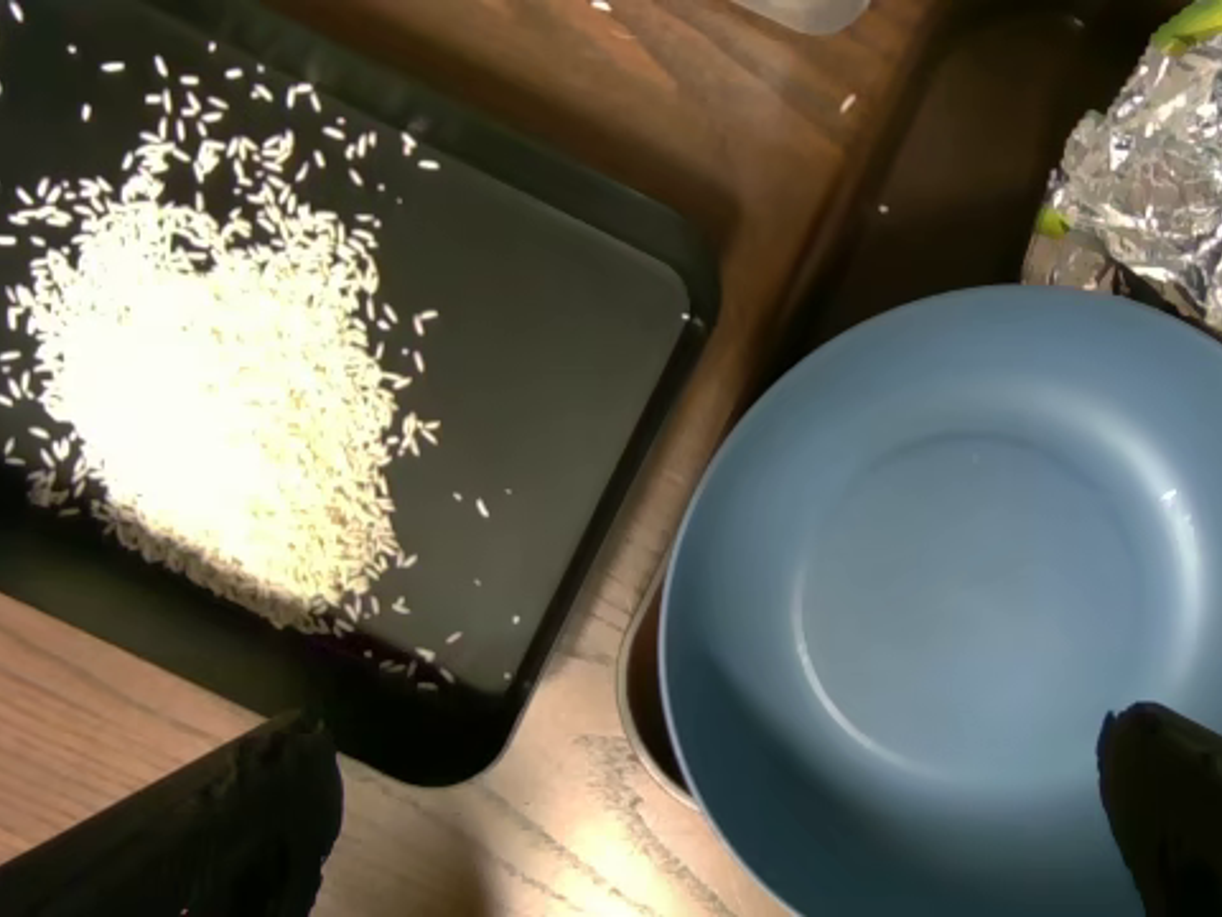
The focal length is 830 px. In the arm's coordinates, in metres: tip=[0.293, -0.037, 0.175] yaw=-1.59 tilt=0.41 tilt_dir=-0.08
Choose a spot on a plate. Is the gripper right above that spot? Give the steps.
Plate: at (1014, 587)
Where the gripper would land: (698, 555)
Error right in the picture: about 0.106 m
Error up in the picture: about -0.016 m
Picture right, in the arm's axes = (cos(yaw), sin(yaw)) = (cos(-1.59), sin(-1.59)) = (-0.019, -1.000)
Picture up, in the arm's axes = (-sin(yaw), cos(yaw)) = (1.000, -0.019)
Move = error right * picture right + error up * picture up = 0.106 * (-0.019, -1.000) + (-0.016) * (1.000, -0.019) = (-0.018, -0.106) m
Goal = tip + move = (0.293, -0.037) + (-0.018, -0.106) = (0.275, -0.143) m
Distance to move = sqrt((-0.018)^2 + (-0.106)^2) = 0.108 m
Lined up (within 0.02 m)? 0.108 >= 0.02, so no
